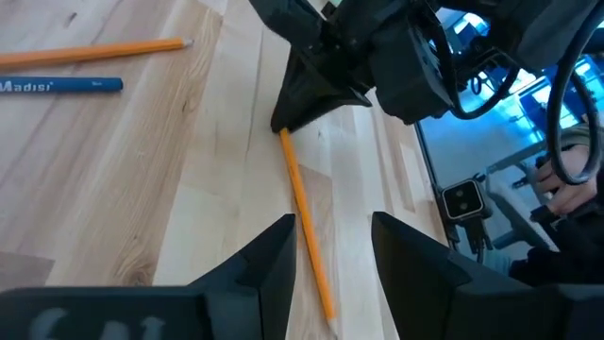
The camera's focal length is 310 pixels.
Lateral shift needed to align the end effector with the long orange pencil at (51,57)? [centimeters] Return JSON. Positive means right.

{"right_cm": -15.9}

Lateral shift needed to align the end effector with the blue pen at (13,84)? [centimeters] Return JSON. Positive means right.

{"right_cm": -16.3}

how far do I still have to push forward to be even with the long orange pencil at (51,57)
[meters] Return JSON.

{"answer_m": 0.092}

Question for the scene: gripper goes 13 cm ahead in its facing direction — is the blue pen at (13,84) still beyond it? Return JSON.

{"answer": false}

